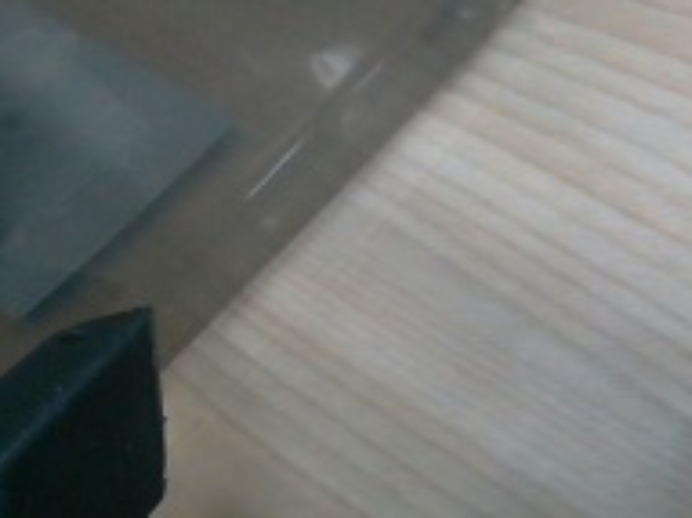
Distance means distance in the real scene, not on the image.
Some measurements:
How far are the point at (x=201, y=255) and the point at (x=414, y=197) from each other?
approximately 1.5 inches
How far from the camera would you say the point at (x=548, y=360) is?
approximately 4.5 inches
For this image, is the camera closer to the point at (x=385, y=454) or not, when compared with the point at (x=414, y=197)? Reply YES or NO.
YES
